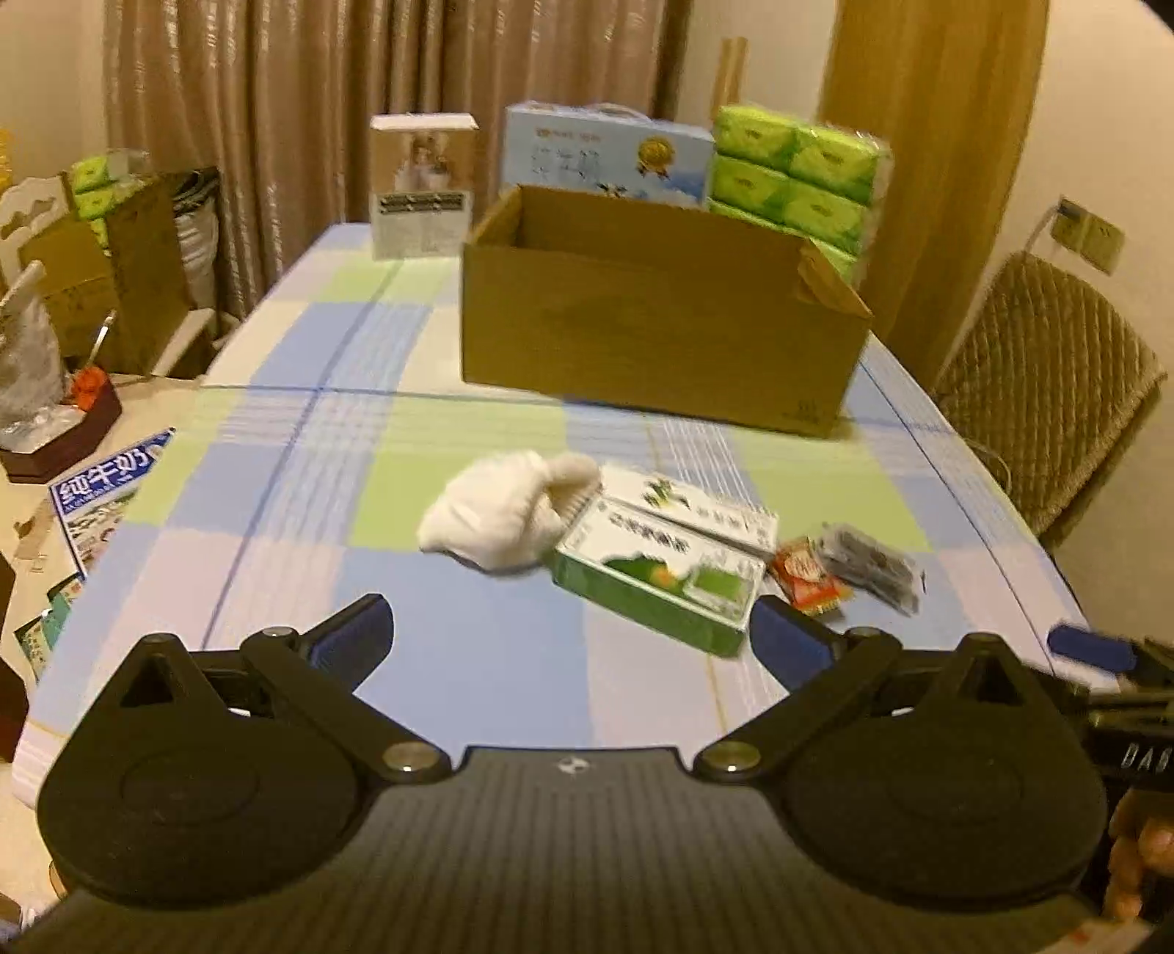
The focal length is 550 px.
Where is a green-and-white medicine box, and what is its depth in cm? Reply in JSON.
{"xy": [690, 588], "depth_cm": 29.1}
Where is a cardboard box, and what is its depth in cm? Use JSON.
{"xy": [621, 303], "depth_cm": 39.9}
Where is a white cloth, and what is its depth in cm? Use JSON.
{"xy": [507, 508], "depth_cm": 30.0}
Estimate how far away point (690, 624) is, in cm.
28.6
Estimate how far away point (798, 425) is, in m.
0.460
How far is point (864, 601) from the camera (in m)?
0.330
